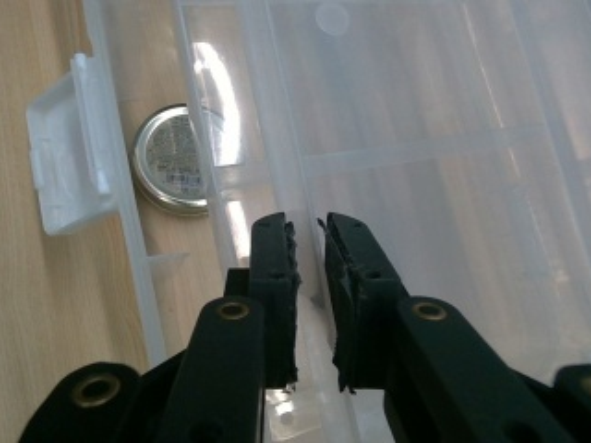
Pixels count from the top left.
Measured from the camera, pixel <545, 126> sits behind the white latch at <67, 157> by 3.1cm.
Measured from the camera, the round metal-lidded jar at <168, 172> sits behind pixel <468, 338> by 16.8cm.
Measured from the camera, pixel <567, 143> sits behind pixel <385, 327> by 13.6cm.
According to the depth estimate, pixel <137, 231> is 15.7cm from the camera.
